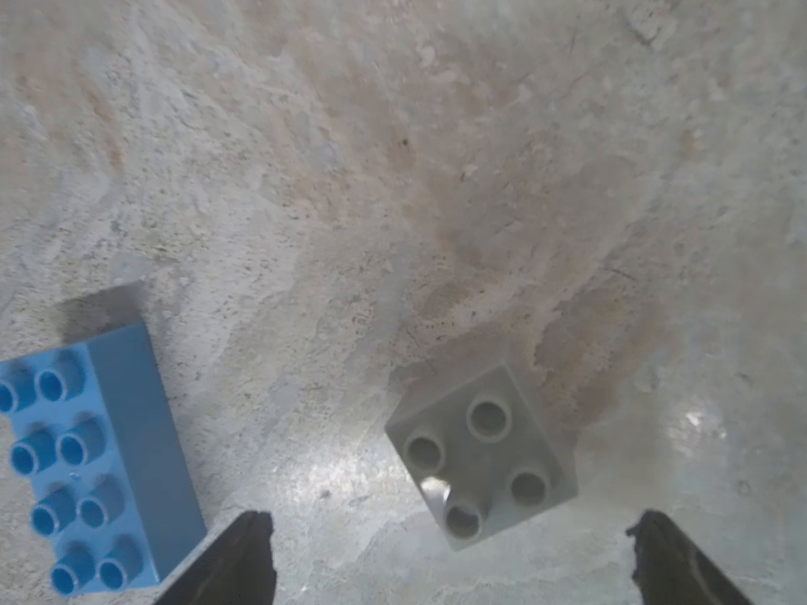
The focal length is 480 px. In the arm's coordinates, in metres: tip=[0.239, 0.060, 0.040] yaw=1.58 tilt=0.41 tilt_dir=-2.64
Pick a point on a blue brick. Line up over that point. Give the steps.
Blue brick: pixel (79, 397)
Going straight down, the gripper lands at: (461, 496)
Gap right in the image ≈ -0.100 m
Gap up in the image ≈ 0.012 m
Image right, in the arm's axes = (cos(yaw), sin(yaw)) = (cos(1.58), sin(1.58)) = (-0.009, 1.000)
Image up, in the arm's axes = (-sin(yaw), cos(yaw)) = (-1.000, -0.009)
Move = gap right × image right + gap up × image up = -0.100 × (-0.009, 1.000) + 0.012 × (-1.000, -0.009) = (-0.011, -0.100) m
Goal = tip + move = (0.239, 0.060) + (-0.011, -0.100) = (0.228, -0.040) m
Length of the move = √((-0.011)² + (-0.100)²) = 0.101 m
Already lined up (within 0.02 m)? 0.101 ≥ 0.02, so no
